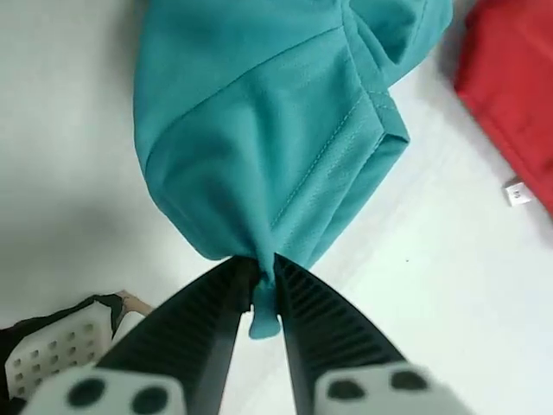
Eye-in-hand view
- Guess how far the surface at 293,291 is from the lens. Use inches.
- 4.4 in
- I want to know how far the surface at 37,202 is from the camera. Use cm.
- 20.2 cm
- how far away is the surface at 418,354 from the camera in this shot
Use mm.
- 252 mm
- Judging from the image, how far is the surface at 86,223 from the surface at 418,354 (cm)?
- 21.4 cm
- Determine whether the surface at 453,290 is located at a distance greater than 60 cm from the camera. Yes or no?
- No
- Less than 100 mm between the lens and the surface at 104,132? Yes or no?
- No
